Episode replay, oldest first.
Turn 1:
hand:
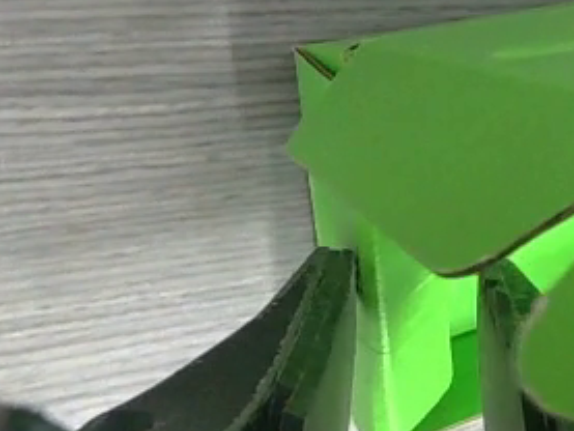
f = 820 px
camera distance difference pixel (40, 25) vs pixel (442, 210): 47 millimeters
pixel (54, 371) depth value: 172 millimeters
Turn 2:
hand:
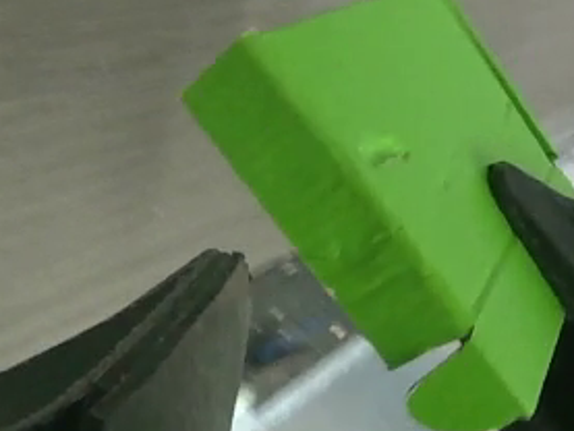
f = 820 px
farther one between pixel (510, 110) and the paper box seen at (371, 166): Pixel (510, 110)
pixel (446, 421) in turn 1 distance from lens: 168 millimeters
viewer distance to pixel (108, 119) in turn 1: 152 millimeters
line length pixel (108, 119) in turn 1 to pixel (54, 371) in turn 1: 54 millimeters
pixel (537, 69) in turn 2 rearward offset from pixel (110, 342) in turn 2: 495 millimeters
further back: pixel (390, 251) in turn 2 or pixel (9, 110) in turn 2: Pixel (9, 110) in turn 2
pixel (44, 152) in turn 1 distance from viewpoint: 152 millimeters
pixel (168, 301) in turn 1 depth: 172 millimeters
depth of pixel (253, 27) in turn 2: 314 millimeters
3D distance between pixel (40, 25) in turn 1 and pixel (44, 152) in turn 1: 23 millimeters
